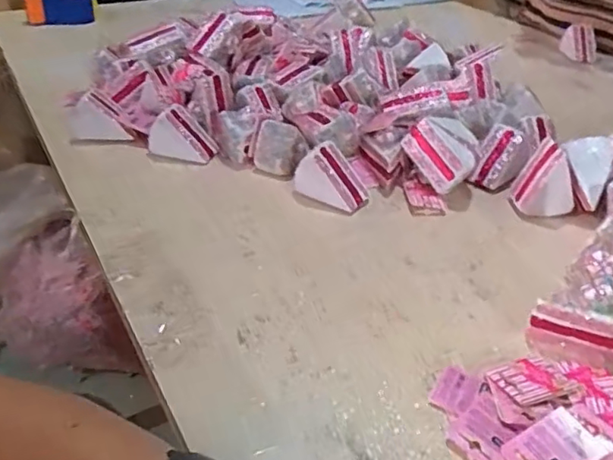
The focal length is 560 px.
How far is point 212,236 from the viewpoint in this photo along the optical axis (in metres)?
0.658

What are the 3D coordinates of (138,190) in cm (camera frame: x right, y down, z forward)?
(-22.9, -5.3, 76.5)

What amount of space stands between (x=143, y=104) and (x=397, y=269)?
49.6cm

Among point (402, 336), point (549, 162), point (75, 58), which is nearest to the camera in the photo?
point (402, 336)

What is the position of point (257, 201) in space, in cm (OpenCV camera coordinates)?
(-6.3, -3.7, 72.1)

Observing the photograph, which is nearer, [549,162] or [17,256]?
[549,162]

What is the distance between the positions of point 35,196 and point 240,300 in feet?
3.719

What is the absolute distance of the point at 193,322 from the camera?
540 mm

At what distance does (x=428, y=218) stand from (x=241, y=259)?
246 mm

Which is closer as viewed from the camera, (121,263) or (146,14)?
(121,263)

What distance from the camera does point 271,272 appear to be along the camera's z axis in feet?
1.991

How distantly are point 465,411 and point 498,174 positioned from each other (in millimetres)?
407

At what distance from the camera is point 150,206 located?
0.731 m

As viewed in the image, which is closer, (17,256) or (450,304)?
(450,304)

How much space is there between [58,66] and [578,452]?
1.390 m

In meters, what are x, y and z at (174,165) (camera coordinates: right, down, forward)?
(-0.191, -0.094, 0.813)

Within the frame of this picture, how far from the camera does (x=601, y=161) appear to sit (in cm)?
68.2

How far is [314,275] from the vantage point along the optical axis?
60.6 centimetres

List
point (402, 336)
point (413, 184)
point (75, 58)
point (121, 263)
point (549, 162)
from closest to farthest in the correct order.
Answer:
point (402, 336), point (121, 263), point (549, 162), point (413, 184), point (75, 58)

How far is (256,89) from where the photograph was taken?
0.901m

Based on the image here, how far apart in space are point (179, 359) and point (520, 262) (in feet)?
1.289

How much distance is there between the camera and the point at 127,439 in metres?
0.323

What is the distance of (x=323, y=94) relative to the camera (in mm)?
841
